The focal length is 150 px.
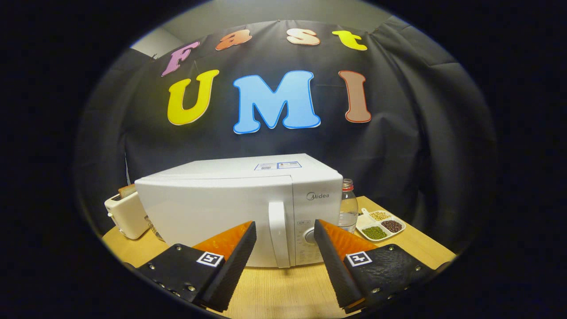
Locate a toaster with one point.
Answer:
(127, 214)

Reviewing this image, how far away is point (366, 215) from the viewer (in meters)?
0.400

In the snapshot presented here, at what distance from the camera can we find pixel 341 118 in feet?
1.742

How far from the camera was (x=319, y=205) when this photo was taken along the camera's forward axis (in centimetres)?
19.3

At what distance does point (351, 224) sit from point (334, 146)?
38.7 cm

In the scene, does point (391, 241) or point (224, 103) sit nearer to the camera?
point (391, 241)

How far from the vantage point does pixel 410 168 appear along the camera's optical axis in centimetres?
51.2

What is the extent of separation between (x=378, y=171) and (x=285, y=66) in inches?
26.89

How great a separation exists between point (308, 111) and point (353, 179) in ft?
1.230

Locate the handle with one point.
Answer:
(278, 235)

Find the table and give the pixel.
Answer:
[283, 293]

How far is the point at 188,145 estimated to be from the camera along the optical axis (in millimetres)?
526

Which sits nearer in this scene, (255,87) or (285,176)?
(285,176)

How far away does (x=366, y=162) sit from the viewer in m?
0.571

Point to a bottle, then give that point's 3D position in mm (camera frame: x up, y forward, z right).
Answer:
(348, 205), at (-85, 240, 112)

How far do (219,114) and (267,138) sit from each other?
0.241 meters

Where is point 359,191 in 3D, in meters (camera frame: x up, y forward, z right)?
(-0.135, 0.596, 0.327)

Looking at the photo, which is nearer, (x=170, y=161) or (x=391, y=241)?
(x=391, y=241)

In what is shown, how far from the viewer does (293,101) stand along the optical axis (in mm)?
509

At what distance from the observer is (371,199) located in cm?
60.4

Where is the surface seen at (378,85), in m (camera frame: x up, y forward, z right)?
(0.444, 0.498, 0.442)

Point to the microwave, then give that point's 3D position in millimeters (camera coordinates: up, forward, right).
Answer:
[239, 208], at (-69, 185, -66)

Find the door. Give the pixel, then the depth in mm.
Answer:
(212, 217), 185 mm
